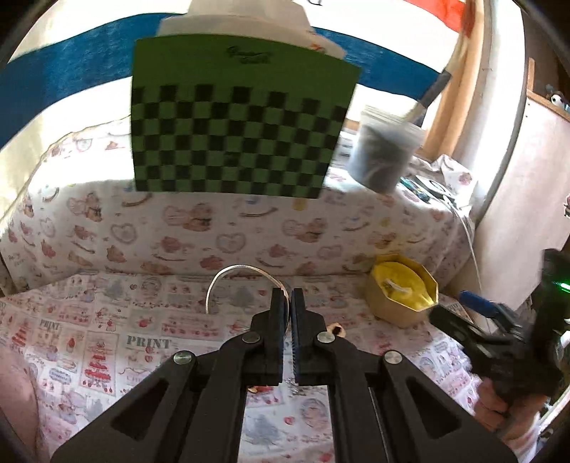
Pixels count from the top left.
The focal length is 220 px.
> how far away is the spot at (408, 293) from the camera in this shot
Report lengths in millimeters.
252 mm
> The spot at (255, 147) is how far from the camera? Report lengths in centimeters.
15.7 cm
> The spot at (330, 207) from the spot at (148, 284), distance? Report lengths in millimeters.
243 mm
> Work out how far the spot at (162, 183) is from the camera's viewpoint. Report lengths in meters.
0.158 m
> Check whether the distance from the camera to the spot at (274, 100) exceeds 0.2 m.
No
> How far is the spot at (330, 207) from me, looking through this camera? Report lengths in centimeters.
24.2 cm
